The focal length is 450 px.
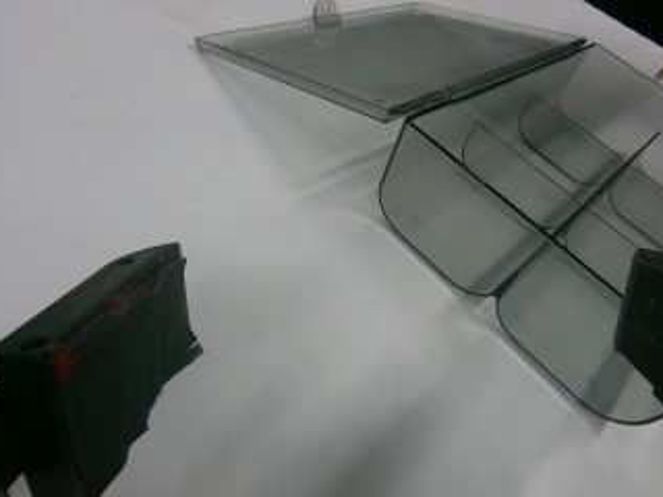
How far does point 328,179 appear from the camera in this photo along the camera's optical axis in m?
0.190

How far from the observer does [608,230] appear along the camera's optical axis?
0.696ft

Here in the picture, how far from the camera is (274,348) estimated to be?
0.137 m

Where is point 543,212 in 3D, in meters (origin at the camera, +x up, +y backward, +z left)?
(0.017, -0.209, -0.102)

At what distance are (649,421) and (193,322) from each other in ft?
0.488

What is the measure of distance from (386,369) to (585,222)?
13.7cm

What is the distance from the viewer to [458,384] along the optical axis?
5.66 inches

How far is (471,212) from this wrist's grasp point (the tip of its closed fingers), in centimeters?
4.9

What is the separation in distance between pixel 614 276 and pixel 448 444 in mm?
119

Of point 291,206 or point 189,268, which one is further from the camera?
point 291,206

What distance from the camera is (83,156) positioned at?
167 mm

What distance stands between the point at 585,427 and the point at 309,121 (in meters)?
0.167

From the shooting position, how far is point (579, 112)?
269 millimetres

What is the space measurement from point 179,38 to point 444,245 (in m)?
0.170

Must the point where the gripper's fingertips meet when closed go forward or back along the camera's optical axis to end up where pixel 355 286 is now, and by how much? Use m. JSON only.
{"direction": "forward", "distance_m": 0.046}

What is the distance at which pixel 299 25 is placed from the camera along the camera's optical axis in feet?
0.875

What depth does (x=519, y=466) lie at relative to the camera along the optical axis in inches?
5.14

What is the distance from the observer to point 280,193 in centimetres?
17.9

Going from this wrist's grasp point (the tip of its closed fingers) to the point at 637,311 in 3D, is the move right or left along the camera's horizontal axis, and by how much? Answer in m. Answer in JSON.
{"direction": "right", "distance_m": 0.041}

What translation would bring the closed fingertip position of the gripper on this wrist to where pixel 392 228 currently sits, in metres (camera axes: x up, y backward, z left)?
(0.015, -0.067, -0.008)

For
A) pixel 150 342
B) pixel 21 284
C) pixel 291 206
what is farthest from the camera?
pixel 291 206

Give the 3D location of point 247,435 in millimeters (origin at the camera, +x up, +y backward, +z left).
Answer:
(-50, -120, 22)

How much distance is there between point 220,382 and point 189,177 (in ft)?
0.267

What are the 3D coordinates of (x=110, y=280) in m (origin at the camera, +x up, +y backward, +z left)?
(-0.005, -0.072, 0.034)

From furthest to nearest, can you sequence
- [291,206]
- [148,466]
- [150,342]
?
[291,206] → [148,466] → [150,342]

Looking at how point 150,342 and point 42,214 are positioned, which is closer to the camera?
point 150,342

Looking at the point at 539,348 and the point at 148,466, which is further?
the point at 539,348
